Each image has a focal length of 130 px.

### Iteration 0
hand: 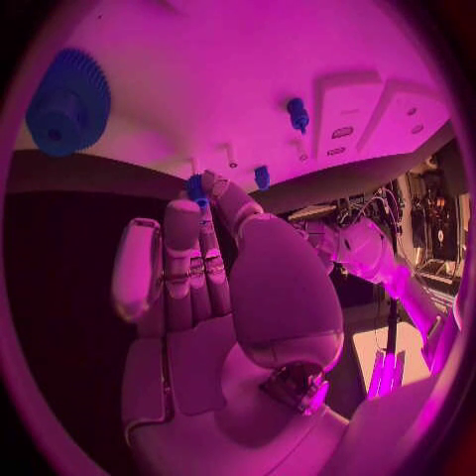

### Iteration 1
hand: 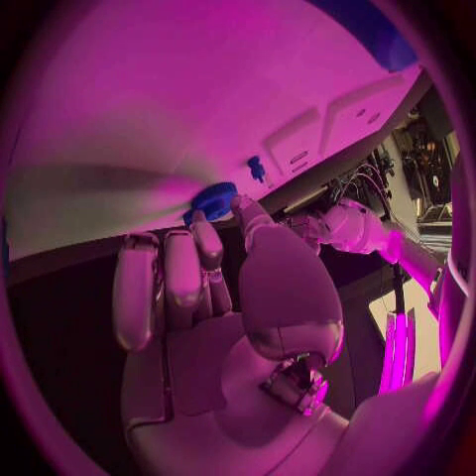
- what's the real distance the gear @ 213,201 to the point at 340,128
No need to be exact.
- That's roughly 16 centimetres.
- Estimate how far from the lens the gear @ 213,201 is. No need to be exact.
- Estimated at 14 centimetres.
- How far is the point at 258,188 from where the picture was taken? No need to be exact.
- It's roughly 21 centimetres from the lens.
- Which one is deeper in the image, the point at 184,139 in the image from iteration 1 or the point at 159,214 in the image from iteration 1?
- The point at 159,214 in the image from iteration 1 is further away.
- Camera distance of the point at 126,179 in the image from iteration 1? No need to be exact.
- Estimated at 7 centimetres.
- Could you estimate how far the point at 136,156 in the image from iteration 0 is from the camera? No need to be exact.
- 9 centimetres, roughly.
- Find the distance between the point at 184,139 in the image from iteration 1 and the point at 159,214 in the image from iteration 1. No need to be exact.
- Around 9 centimetres, point to point.
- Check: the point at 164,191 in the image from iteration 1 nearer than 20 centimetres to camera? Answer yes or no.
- Yes
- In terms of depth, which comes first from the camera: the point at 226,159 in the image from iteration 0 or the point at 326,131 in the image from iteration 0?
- The point at 326,131 in the image from iteration 0, by the look of it.
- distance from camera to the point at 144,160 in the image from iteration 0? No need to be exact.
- About 10 centimetres from the camera.
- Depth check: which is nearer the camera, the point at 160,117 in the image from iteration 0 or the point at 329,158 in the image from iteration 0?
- The point at 160,117 in the image from iteration 0 is the nearer one.
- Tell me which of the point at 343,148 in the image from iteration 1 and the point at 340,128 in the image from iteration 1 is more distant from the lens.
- The point at 343,148 in the image from iteration 1 is further.
